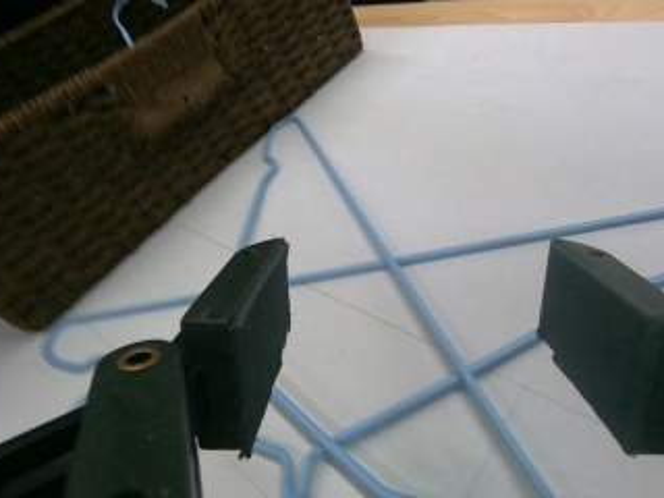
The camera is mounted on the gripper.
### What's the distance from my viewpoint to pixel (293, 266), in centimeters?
Pixel (293, 266) sits about 27.7cm away.

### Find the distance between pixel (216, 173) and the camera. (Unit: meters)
The depth is 0.376m.

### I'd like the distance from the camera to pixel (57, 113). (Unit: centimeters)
Maybe 28.6cm.

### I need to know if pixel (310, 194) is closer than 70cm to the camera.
yep

